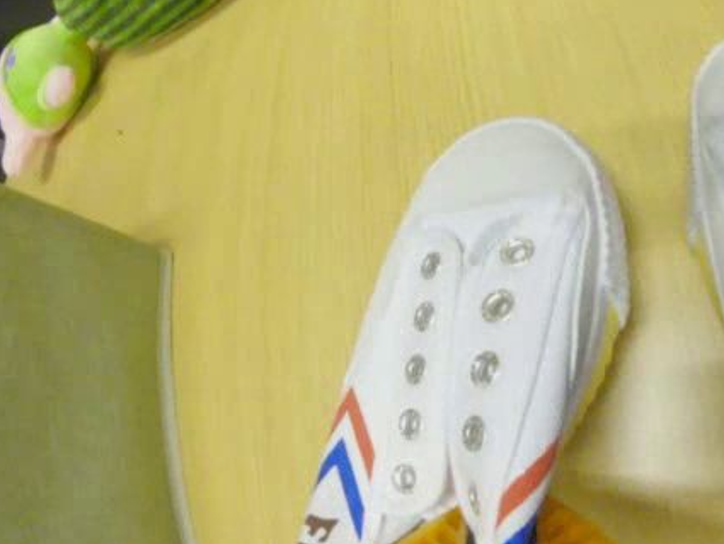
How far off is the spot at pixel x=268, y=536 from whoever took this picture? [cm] 23 cm
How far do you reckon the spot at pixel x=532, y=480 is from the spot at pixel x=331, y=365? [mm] 134 mm
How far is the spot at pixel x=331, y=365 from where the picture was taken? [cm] 23 cm
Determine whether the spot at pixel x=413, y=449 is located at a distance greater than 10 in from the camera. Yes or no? no
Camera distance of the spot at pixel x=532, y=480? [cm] 11 cm
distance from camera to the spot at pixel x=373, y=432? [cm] 15 cm
